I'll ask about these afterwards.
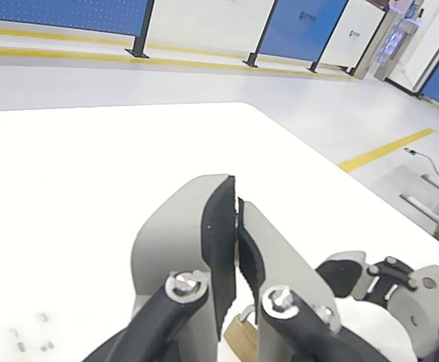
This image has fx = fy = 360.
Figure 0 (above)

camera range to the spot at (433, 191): 2.74 m
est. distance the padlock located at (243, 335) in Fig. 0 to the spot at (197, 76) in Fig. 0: 2.66 m
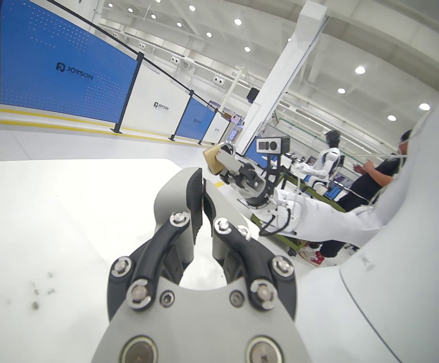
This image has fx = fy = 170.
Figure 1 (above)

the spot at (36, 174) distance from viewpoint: 0.37 m
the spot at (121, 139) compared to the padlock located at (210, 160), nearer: The padlock located at (210, 160)
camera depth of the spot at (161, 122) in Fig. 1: 3.29 m
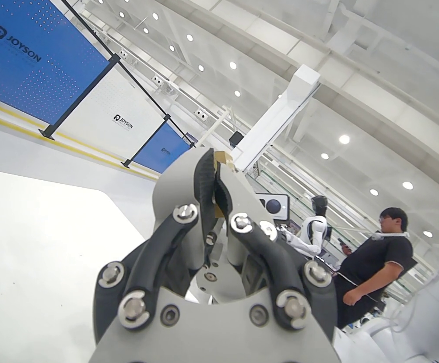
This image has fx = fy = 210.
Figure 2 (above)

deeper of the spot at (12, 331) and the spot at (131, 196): The spot at (131, 196)
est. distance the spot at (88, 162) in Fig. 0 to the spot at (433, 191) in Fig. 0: 2.96 m
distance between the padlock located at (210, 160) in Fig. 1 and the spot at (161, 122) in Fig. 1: 3.36 m
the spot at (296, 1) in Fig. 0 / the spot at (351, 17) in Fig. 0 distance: 1.22 m
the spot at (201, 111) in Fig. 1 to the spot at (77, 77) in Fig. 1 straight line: 2.84 m
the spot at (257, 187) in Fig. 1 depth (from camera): 0.32 m
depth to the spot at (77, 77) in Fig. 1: 1.69 m
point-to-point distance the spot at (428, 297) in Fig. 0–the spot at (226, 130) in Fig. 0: 0.52 m
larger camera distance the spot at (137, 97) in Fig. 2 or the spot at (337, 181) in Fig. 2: The spot at (337, 181) in Fig. 2
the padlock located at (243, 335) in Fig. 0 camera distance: 0.31 m
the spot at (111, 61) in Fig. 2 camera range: 2.16 m
